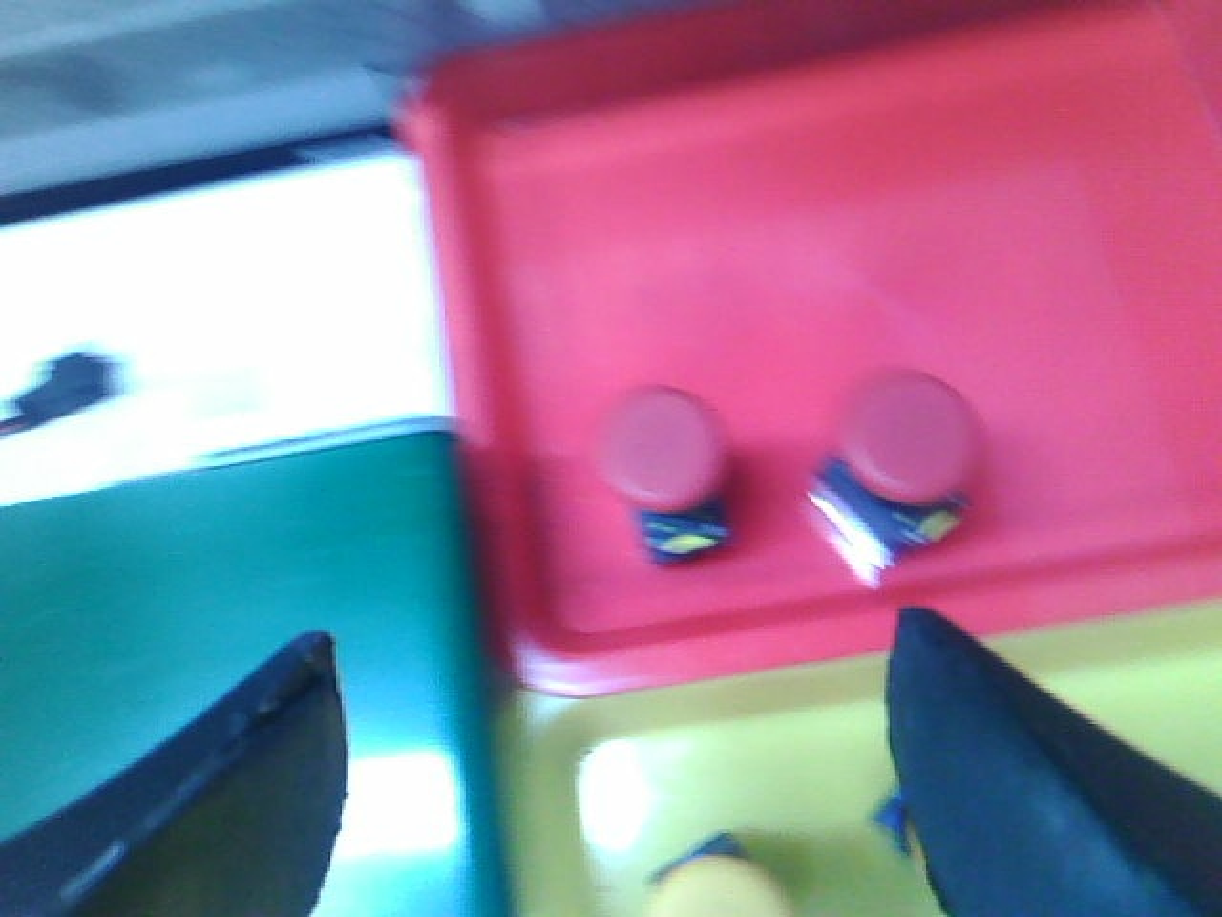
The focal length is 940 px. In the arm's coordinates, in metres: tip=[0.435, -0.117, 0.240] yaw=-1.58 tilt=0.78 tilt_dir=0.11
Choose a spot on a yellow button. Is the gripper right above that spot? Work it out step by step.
Yellow button: at (711, 887)
Going straight down, the gripper lands at: (707, 792)
Error right in the picture ≈ 0.003 m
Error up in the picture ≈ -0.026 m
Picture right, in the arm's axes = (cos(yaw), sin(yaw)) = (cos(-1.58), sin(-1.58)) = (-0.009, -1.000)
Picture up, in the arm's axes = (-sin(yaw), cos(yaw)) = (1.000, -0.009)
Move = error right × picture right + error up × picture up = 0.003 × (-0.009, -1.000) + (-0.026) × (1.000, -0.009) = (-0.026, -0.003) m
Goal = tip + move = (0.435, -0.117) + (-0.026, -0.003) = (0.409, -0.120) m
Length of the move = √((-0.026)² + (-0.003)²) = 0.026 m
Lined up (within 0.02 m)? 0.026 ≥ 0.02, so no
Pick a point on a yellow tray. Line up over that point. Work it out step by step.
Yellow tray: at (774, 759)
Going straight down, the gripper lands at: (707, 792)
Error right in the picture ≈ 0.023 m
Error up in the picture ≈ 0.010 m
Picture right, in the arm's axes = (cos(yaw), sin(yaw)) = (cos(-1.58), sin(-1.58)) = (-0.009, -1.000)
Picture up, in the arm's axes = (-sin(yaw), cos(yaw)) = (1.000, -0.009)
Move = error right × picture right + error up × picture up = 0.023 × (-0.009, -1.000) + 0.010 × (1.000, -0.009) = (0.010, -0.023) m
Goal = tip + move = (0.435, -0.117) + (0.010, -0.023) = (0.445, -0.140) m
Length of the move = √(0.010² + (-0.023)²) = 0.025 m
Lined up before the move (within 0.02 m)? 0.025 ≥ 0.02, so no
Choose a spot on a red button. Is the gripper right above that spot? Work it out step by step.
Red button: at (663, 459)
Going straight down, the gripper lands at: (707, 792)
Error right in the picture ≈ -0.003 m
Error up in the picture ≈ 0.085 m
Picture right, in the arm's axes = (cos(yaw), sin(yaw)) = (cos(-1.58), sin(-1.58)) = (-0.009, -1.000)
Picture up, in the arm's axes = (-sin(yaw), cos(yaw)) = (1.000, -0.009)
Move = error right × picture right + error up × picture up = -0.003 × (-0.009, -1.000) + 0.085 × (1.000, -0.009) = (0.085, 0.002) m
Goal = tip + move = (0.435, -0.117) + (0.085, 0.002) = (0.520, -0.115) m
Length of the move = √(0.085² + 0.002²) = 0.085 m
Lined up (within 0.02 m)? 0.085 ≥ 0.02, so no
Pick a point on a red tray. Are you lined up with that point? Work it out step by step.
Red tray: at (753, 205)
Going straight down, the gripper lands at: (707, 792)
Error right in the picture ≈ 0.034 m
Error up in the picture ≈ 0.221 m
Picture right, in the arm's axes = (cos(yaw), sin(yaw)) = (cos(-1.58), sin(-1.58)) = (-0.009, -1.000)
Picture up, in the arm's axes = (-sin(yaw), cos(yaw)) = (1.000, -0.009)
Move = error right × picture right + error up × picture up = 0.034 × (-0.009, -1.000) + 0.221 × (1.000, -0.009) = (0.221, -0.036) m
Goal = tip + move = (0.435, -0.117) + (0.221, -0.036) = (0.656, -0.153) m
Length of the move = √(0.221² + (-0.036)²) = 0.224 m
Lined up (within 0.02 m)? 0.224 ≥ 0.02, so no
